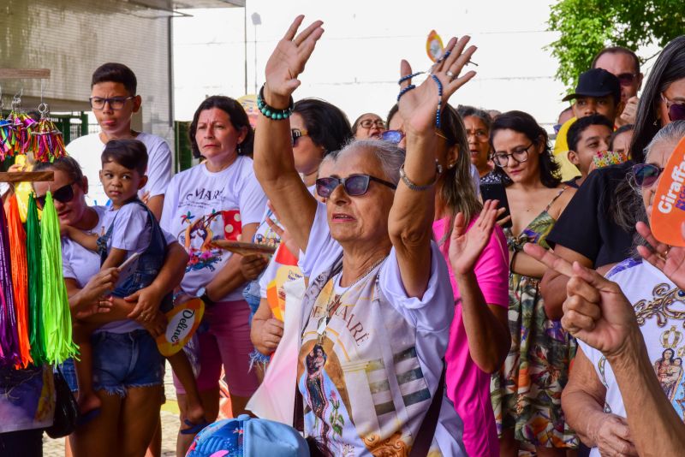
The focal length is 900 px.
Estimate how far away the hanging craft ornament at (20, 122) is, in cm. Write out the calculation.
Edges: (17, 94), (17, 155)
True size ≈ 22.3 cm
Size in pixels = 155 - 94 = 61 px
Depth = focal length * true size / size in pixels = 900 * 22.3 / 61 = 329.0 cm
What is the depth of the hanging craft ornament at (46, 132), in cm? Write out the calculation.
Edges: (41, 103), (59, 158)
True size ≈ 21.6 cm
Size in pixels = sqrt((59 - 41)^2 + (158 - 103)^2) = 58 px
Depth = focal length * true size / size in pixels = 900 * 21.6 / 58 = 335.2 cm
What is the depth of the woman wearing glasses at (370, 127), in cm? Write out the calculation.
Edges: (352, 128), (385, 128)
True size ≈ 22.1 cm
Size in pixels = 385 - 352 = 33 px
Depth = focal length * true size / size in pixels = 900 * 22.1 / 33 = 602.7 cm
